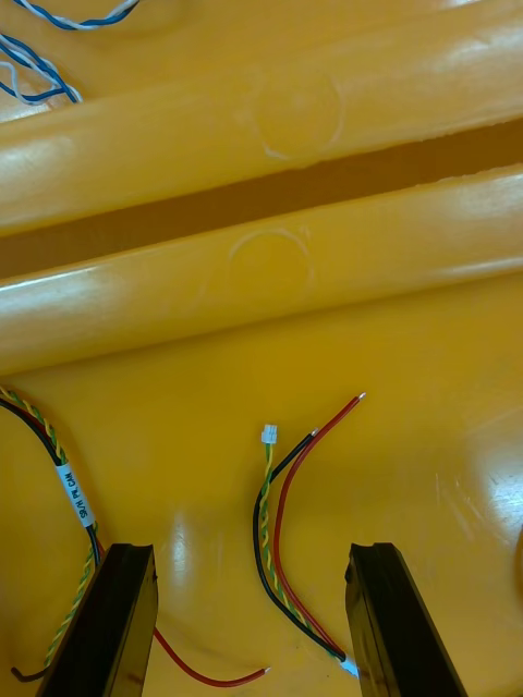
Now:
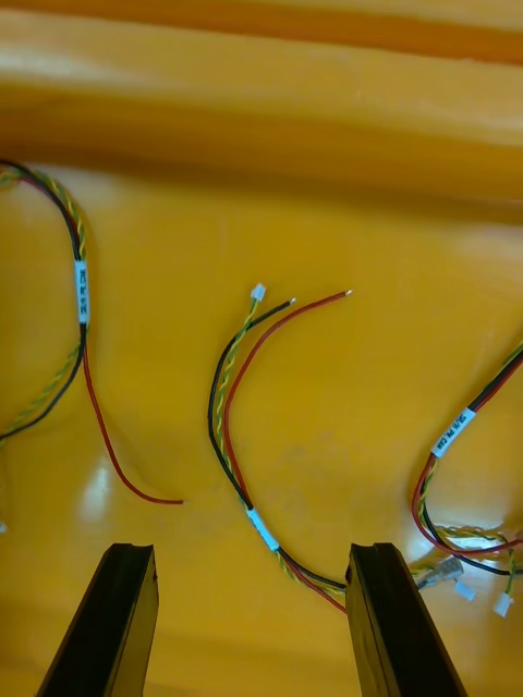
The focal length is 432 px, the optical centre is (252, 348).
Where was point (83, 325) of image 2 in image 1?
[89, 527]
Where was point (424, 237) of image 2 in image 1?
[438, 313]
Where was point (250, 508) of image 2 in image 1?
[342, 659]
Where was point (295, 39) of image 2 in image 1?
[201, 231]
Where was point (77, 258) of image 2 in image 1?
[58, 463]
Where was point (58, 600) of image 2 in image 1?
out of view
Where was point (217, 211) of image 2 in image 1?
[190, 363]
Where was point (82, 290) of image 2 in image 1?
[74, 493]
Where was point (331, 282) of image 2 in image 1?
[347, 395]
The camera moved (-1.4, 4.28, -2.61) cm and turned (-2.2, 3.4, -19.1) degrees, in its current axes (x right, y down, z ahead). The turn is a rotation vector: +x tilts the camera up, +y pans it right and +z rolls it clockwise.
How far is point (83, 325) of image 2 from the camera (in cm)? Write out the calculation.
Same point in image 1: (89, 527)
Lens distortion: small
With the camera's turn undone = (89, 527) rotated by (2.2, -3.4, 19.1) degrees = (13, 445)
Shift in y = 445 - 325 = 120 px
Pixels from centre = 445 - 348 = 97 px
Depth = (focal length × move down - pixels from centre × move ahead) / shift = (432 × 4.28 - 97 × (-2.61)) / 120 = (1848.96 - (-253.17)) / 120 = 2102.13 / 120 = 17.5 cm
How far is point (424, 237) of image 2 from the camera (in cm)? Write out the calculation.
Same point in image 1: (438, 313)
Lens distortion: small
With the camera's turn undone = (438, 313) rotated by (2.2, -3.4, 19.1) degrees = (413, 355)
Shift in y = 355 - 237 = 118 px
Pixels from centre = 355 - 348 = 7 px
Depth = (focal length × move down - pixels from centre × move ahead) / shift = (432 × 4.28 - 7 × (-2.61)) / 118 = (1848.96 - (-18.27)) / 118 = 1867.23 / 118 = 15.8 cm
